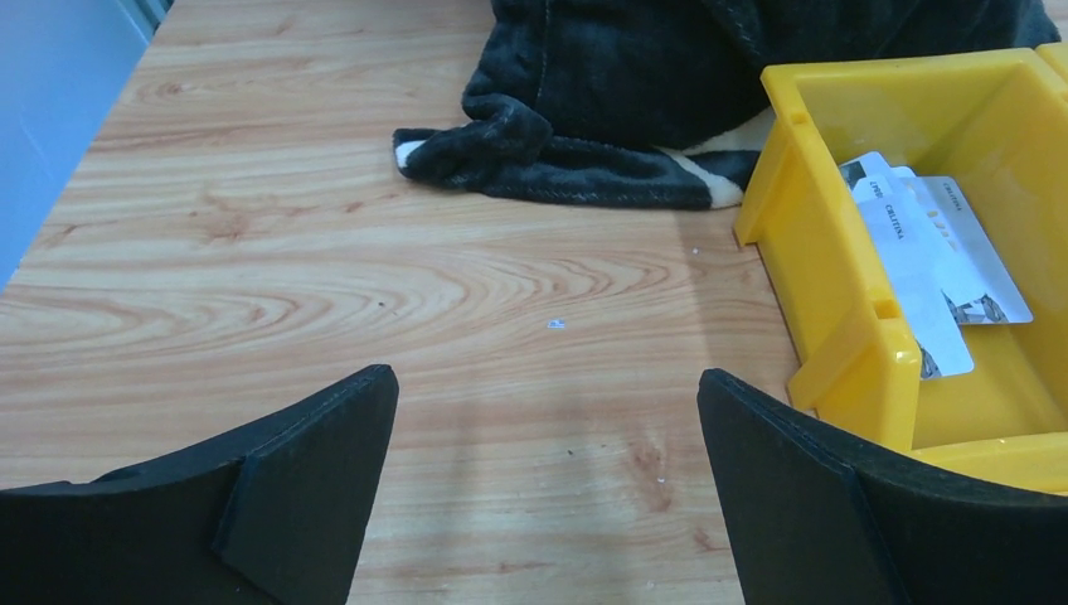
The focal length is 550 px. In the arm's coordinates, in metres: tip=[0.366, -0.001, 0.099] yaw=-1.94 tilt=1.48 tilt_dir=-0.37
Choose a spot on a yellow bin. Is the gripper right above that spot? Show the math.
Yellow bin: pixel (962, 114)
Spot straight below the gripper: (554, 475)
Gap right in the picture ≈ 0.187 m
Gap up in the picture ≈ 0.144 m
Picture right, in the arm's axes = (cos(yaw), sin(yaw)) = (cos(-1.94), sin(-1.94)) = (-0.361, -0.933)
Picture up, in the arm's axes = (-sin(yaw), cos(yaw)) = (0.933, -0.361)
Move = gap right × picture right + gap up × picture up = 0.187 × (-0.361, -0.933) + 0.144 × (0.933, -0.361) = (0.067, -0.226) m
Goal = tip + move = (0.366, -0.001) + (0.067, -0.226) = (0.433, -0.227) m
Distance to move = √(0.067² + (-0.226)²) = 0.236 m
Lined up (within 0.02 m)? 0.236 ≥ 0.02, so no
